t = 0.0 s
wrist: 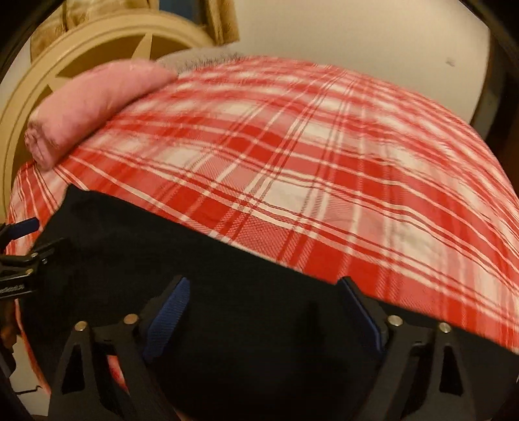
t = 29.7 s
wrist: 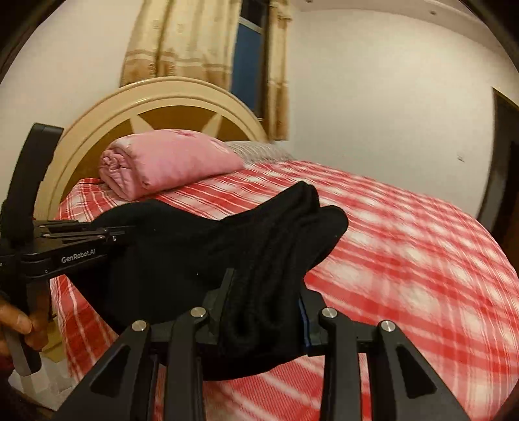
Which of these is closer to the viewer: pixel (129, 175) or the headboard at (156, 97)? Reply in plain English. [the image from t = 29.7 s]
The nearer one is pixel (129, 175).

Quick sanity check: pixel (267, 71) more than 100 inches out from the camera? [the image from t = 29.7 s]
no

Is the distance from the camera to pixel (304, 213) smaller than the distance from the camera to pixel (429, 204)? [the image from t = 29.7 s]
yes

